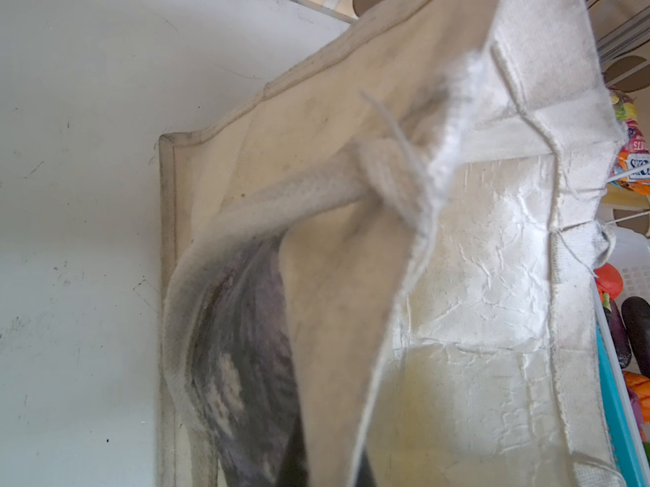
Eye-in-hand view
<question>What is the true 3D distance from point (141, 243) to point (539, 241) (m)? Answer in JSON.</question>
<answer>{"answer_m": 0.328}</answer>
<question>When you look at this photo, can you tell me which of the two, point (539, 241) or point (141, 243), is positioned farther away from the camera that took it? Answer in JSON.</question>
<answer>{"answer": "point (141, 243)"}</answer>
<question>does the camera sit more than 0.2 m from point (176, 140)
Answer in JSON.</question>
<answer>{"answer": true}</answer>
<question>How far does point (529, 148) lie from the point of view of this shot (m)? Answer in JSON.</question>
<answer>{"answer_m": 0.191}</answer>
<question>Where along the depth axis is point (223, 70), counting from the camera (m)? Answer in JSON.</question>
<answer>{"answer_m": 0.392}</answer>
<question>Estimate how far from the lens point (37, 354) is. Answer in m. Answer in JSON.</question>
<answer>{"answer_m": 0.254}</answer>
<question>How far back from the lens is point (76, 261) (m)? Answer in JSON.</question>
<answer>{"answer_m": 0.278}</answer>
<question>Please compute the straight-line distance between point (223, 70) and point (37, 354). Answer in m. Answer in JSON.</question>
<answer>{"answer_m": 0.320}</answer>
